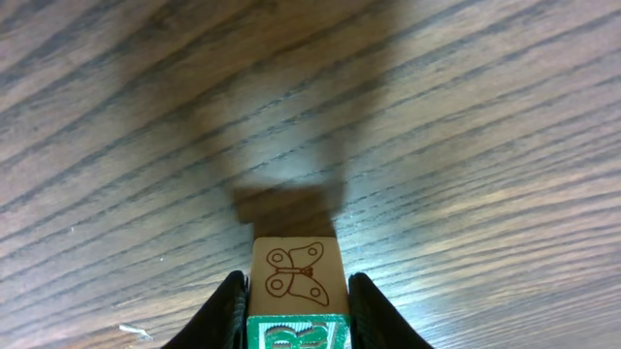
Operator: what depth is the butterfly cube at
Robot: about 8.5 cm
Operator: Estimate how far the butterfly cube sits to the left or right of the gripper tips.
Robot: 0.2 cm to the left
